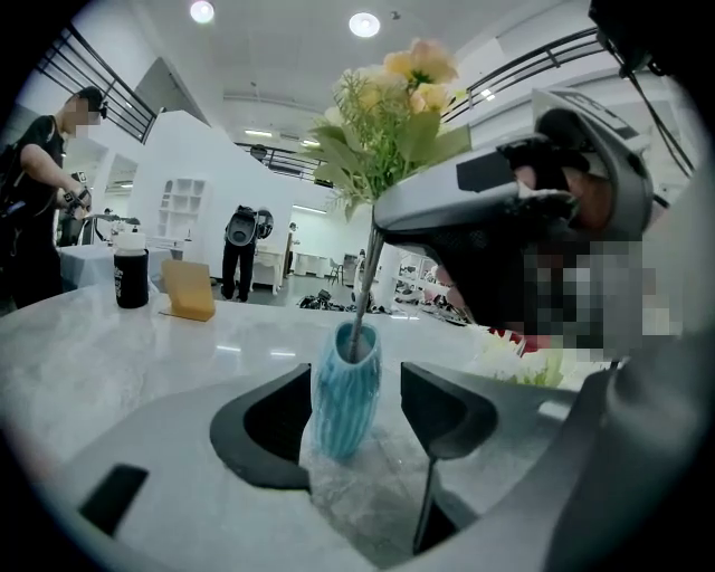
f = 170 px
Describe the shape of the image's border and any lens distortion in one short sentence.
The view is a wide fisheye image with dark, rounded corners.
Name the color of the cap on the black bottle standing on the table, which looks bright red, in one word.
White
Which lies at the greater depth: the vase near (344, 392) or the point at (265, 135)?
The point at (265, 135) sits farther back.
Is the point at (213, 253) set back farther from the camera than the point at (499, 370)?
yep
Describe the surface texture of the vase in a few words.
Ridged with wavy vertical grooves
